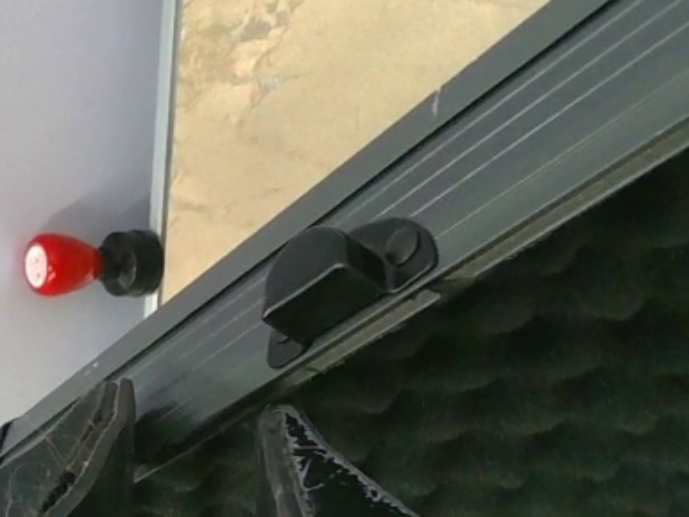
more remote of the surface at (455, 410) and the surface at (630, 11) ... surface at (455, 410)
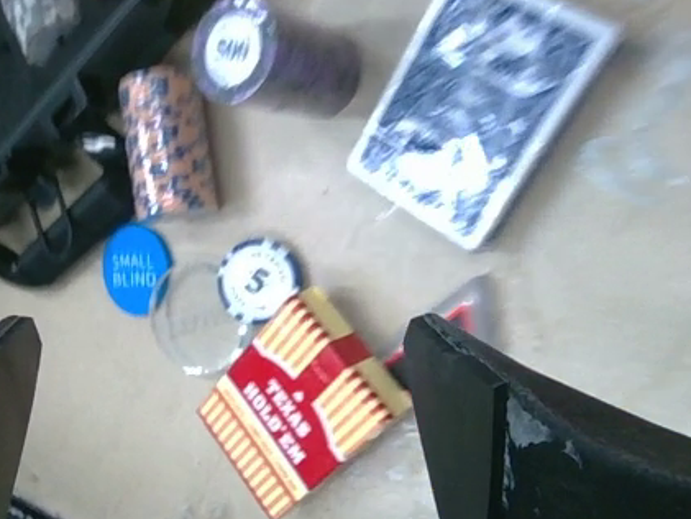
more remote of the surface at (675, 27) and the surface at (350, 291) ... surface at (350, 291)
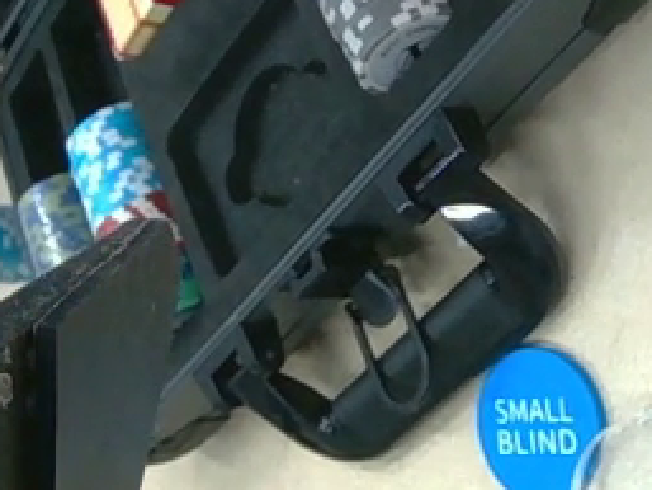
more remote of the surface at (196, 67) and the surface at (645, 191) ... surface at (196, 67)
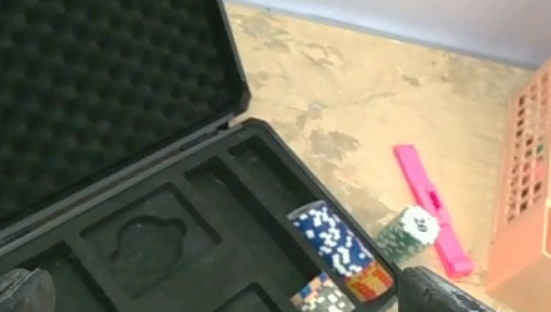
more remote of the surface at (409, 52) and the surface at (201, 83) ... surface at (409, 52)
